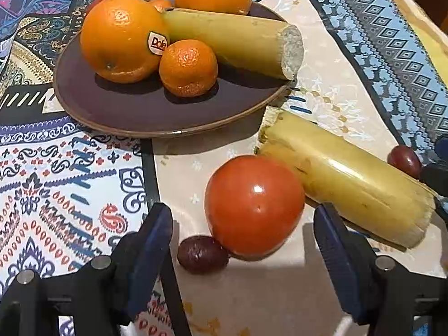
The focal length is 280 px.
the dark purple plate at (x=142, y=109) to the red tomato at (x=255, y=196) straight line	100 mm
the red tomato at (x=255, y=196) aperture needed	43 mm
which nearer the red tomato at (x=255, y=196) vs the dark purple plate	the red tomato
